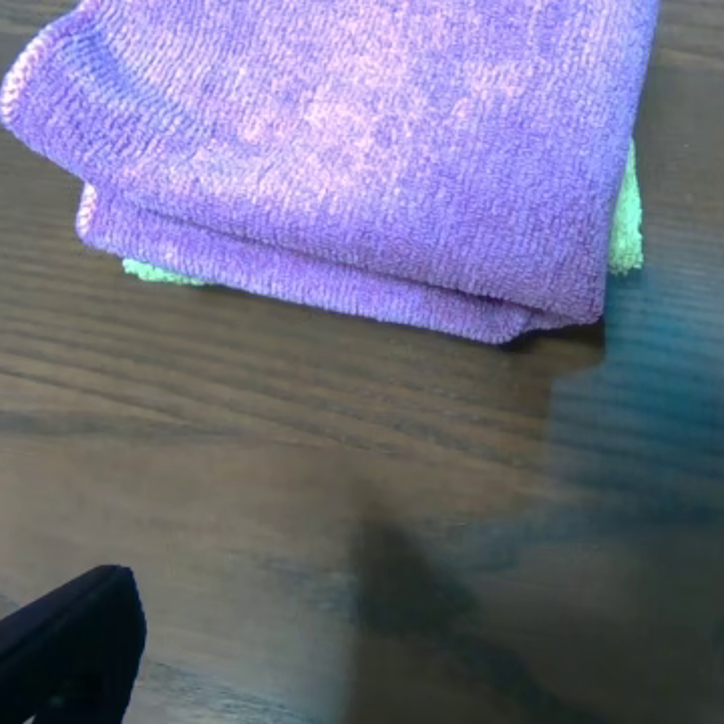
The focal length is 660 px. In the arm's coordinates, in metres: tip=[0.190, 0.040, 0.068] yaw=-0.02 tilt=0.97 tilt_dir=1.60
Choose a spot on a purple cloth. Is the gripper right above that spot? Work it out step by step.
Purple cloth: at (348, 157)
Going straight down, the gripper lands at: (442, 651)
Offset right in the image ≈ -0.018 m
Offset up in the image ≈ 0.098 m
Image right, in the arm's axes = (cos(yaw), sin(yaw)) = (cos(-0.02), sin(-0.02)) = (1.000, -0.020)
Image up, in the arm's axes = (-sin(yaw), cos(yaw)) = (0.020, 1.000)
Move = offset right × image right + offset up × image up = -0.018 × (1.000, -0.020) + 0.098 × (0.020, 1.000) = (-0.016, 0.098) m
New position = tip + move = (0.190, 0.040) + (-0.016, 0.098) = (0.174, 0.138) m
Length of the move = √((-0.016)² + 0.098²) = 0.099 m
Lined up (within 0.02 m)? 0.099 ≥ 0.02, so no
